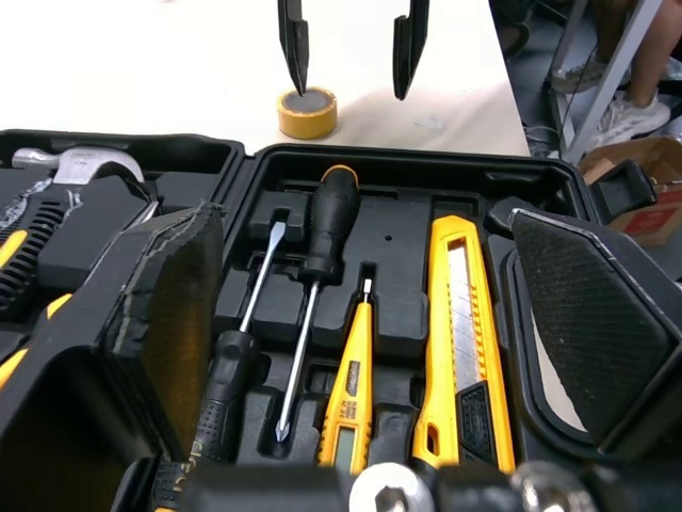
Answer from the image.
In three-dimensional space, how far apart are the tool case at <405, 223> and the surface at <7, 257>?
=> As the crow flies, the tool case at <405, 223> to the surface at <7, 257> is 19.2 cm.
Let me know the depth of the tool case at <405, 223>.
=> The picture puts the tool case at <405, 223> at a depth of 21.6 cm.
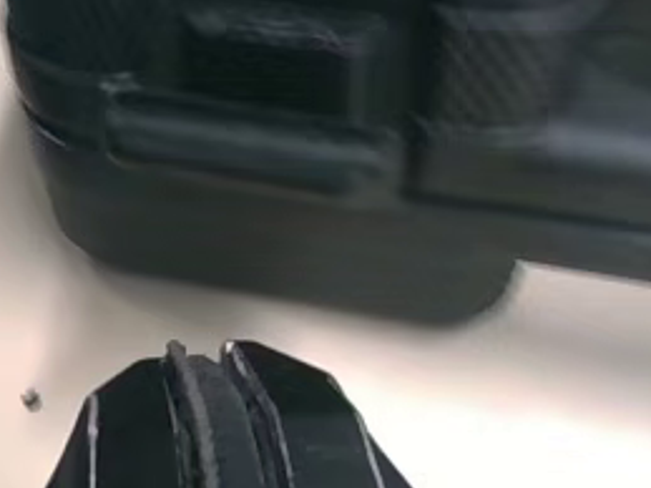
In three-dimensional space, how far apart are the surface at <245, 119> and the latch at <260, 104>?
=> As the crow flies, the surface at <245, 119> to the latch at <260, 104> is 0.3 cm.
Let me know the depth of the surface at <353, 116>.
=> The picture puts the surface at <353, 116> at a depth of 13.4 cm.
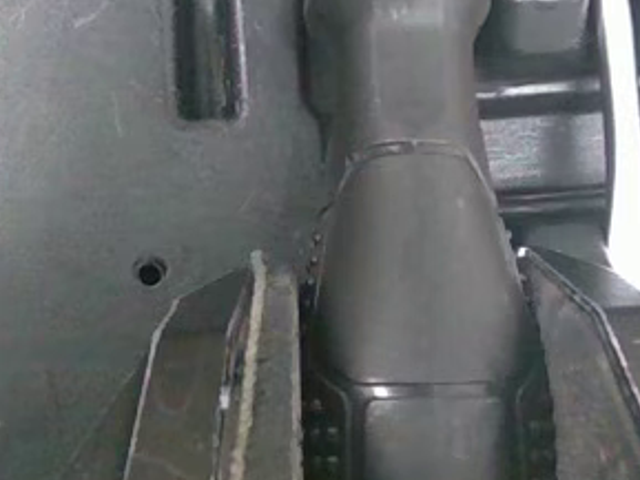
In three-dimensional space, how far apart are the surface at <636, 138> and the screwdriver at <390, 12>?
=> As the crow flies, the surface at <636, 138> to the screwdriver at <390, 12> is 4.0 cm.
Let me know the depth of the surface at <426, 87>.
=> The picture puts the surface at <426, 87> at a depth of 8.5 cm.
